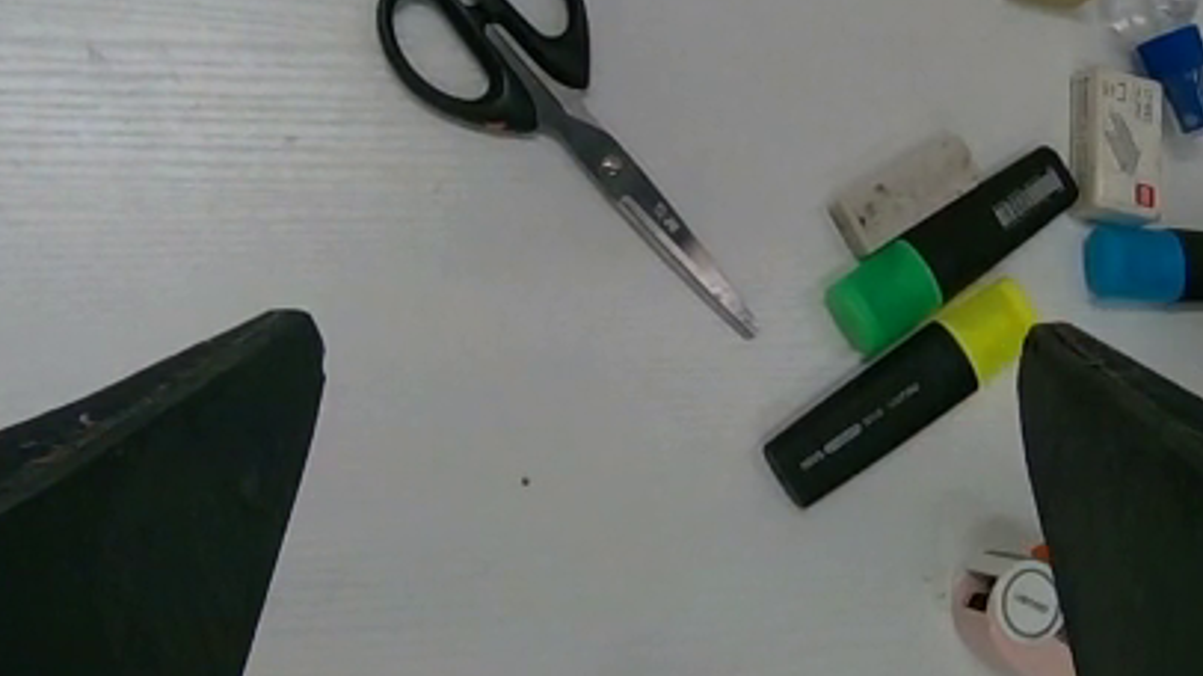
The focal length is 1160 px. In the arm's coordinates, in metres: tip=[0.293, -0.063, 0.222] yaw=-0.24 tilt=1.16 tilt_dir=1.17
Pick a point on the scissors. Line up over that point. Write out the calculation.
Scissors: pixel (534, 72)
Where the gripper would land: (452, 432)
Error right in the image ≈ 0.018 m
Error up in the image ≈ 0.111 m
Image right, in the arm's axes = (cos(yaw), sin(yaw)) = (cos(-0.24), sin(-0.24)) = (0.971, -0.238)
Image up, in the arm's axes = (-sin(yaw), cos(yaw)) = (0.238, 0.971)
Move = error right × image right + error up × image up = 0.018 × (0.971, -0.238) + 0.111 × (0.238, 0.971) = (0.044, 0.103) m
Goal = tip + move = (0.293, -0.063) + (0.044, 0.103) = (0.337, 0.040) m
Distance to move = √(0.044² + 0.103²) = 0.112 m
Lined up before the move (within 0.02 m)? 0.112 ≥ 0.02, so no
